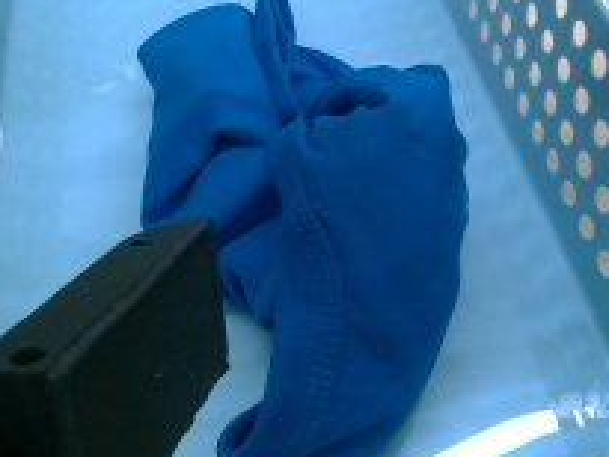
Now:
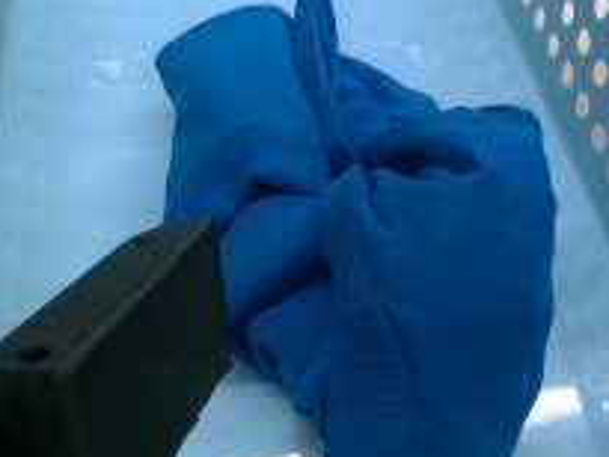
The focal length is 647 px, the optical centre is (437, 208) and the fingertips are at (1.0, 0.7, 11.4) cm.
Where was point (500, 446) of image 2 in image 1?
[426, 335]
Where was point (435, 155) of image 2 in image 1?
[358, 99]
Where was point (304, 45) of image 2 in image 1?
[261, 31]
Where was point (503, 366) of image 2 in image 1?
[421, 262]
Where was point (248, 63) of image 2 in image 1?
[213, 47]
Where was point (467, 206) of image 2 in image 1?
[379, 130]
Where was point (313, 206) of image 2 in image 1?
[266, 151]
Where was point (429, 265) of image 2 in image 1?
[351, 178]
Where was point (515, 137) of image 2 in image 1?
[424, 83]
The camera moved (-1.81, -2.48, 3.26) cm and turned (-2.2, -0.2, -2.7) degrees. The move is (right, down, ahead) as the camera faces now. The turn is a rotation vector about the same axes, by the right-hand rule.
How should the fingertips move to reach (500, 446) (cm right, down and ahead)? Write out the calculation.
Same point in image 1: (426, 335)
Lens distortion: small
With the camera's turn undone = (426, 335) rotated by (2.2, 0.2, 2.7) degrees = (423, 309)
Disparity in y = 309 − 446 = -137 px
Pixels from centre = 309 − 208 = 101 px
Depth = (focal length × move down − pixels from centre × move ahead) ÷ disparity = (647 × (-2.48) − 101 × 3.26) ÷ (-137) = (-1604.56 − 329.26) ÷ (-137) = -1933.82 ÷ (-137) = 14.1 cm
Right of the camera = (x − centre x) × depth ÷ focal length = (500 − 437) × 14.1 ÷ 647 = 1.4 cm
Down from the camera = (y − centre y) × depth ÷ focal length = (446 − 208) × 14.1 ÷ 647 = 5.2 cm
Offset = (right, down, depth) − fingertips = (1.4, 5.2, 14.1) − (1.0, 0.7, 11.4) = (0.4, 4.5, 2.7) cm
Between the fingers? no
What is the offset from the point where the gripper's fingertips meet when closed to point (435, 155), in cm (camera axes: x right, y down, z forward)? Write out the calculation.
Same point in image 1: (358, 99)
Lens distortion: small
With the camera's turn undone = (358, 99) rotated by (2.2, 0.2, 2.7) degrees = (366, 70)
Disparity in y = 70 − 155 = -85 px
Pixels from centre = 70 − 208 = -138 px
Depth = (focal length × move down − pixels from centre × move ahead) ÷ disparity = (647 × (-2.48) − (-138) × 3.26) ÷ (-85) = (-1604.56 − (-449.88)) ÷ (-85) = -1154.68 ÷ (-85) = 13.6 cm
Right of the camera = (x − centre x) × depth ÷ focal length = (435 − 437) × 13.6 ÷ 647 = 0.0 cm
Down from the camera = (y − centre y) × depth ÷ focal length = (155 − 208) × 13.6 ÷ 647 = -1.1 cm
Offset = (right, down, depth) − fingertips = (0.0, -1.1, 13.6) − (1.0, 0.7, 11.4) = (-1.0, -1.8, 2.2) cm
Between the fingers? no
